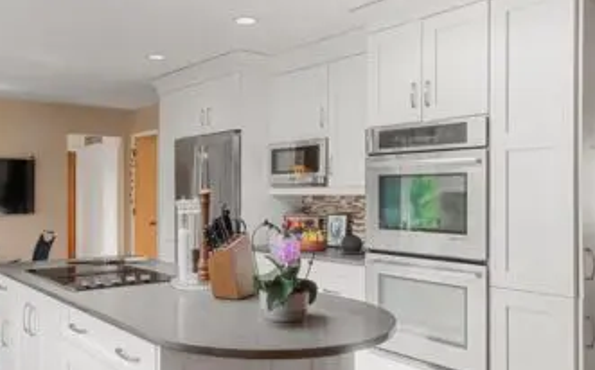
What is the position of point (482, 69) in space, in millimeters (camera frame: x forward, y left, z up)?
(2855, -865, 549)

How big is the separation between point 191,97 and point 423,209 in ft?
8.37

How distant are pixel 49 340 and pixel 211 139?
8.13ft

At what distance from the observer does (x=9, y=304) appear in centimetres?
290

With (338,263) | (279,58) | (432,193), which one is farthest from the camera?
(279,58)

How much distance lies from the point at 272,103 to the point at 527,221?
7.45 feet

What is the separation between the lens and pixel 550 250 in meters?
2.63

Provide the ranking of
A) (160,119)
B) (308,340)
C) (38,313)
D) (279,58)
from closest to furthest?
(308,340) < (38,313) < (279,58) < (160,119)

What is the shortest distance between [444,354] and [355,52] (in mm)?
1919

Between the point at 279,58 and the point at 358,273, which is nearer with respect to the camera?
the point at 358,273

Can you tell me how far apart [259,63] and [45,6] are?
1.70 metres

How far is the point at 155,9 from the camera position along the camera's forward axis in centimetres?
328

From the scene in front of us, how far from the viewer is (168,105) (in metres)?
5.25

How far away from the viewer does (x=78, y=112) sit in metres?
6.87

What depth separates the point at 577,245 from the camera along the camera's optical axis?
255 centimetres

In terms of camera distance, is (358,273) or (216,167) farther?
(216,167)

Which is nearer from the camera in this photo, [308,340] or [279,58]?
[308,340]

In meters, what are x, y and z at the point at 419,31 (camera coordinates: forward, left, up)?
(3.11, -0.63, 0.80)

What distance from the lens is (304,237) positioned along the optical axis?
13.4ft

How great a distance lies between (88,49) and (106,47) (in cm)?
16

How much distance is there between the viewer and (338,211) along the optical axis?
14.7 feet

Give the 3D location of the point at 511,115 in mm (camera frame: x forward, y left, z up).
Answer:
(2753, -959, 315)

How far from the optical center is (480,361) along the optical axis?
288 cm
